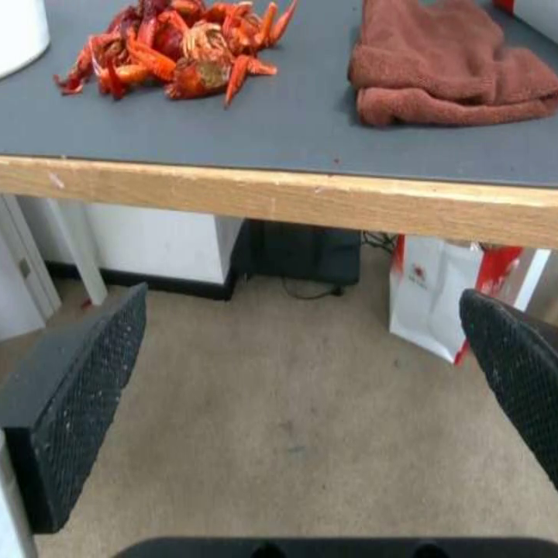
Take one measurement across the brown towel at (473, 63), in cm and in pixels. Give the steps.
True size ~ 12.8 cm
Edges: (350, 63), (543, 63)
Size in the image = 543 - 350 = 193 px
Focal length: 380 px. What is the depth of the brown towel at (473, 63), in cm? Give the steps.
Depth = focal length * true size / size in the image = 380 * 12.8 / 193 = 25.2 cm
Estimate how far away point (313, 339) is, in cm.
103.3
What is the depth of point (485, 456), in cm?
81.2
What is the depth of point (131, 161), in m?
0.24
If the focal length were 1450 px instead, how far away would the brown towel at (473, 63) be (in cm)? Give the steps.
Depth = focal length * true size / size in the image = 1450 * 12.8 / 193 = 96.2 cm
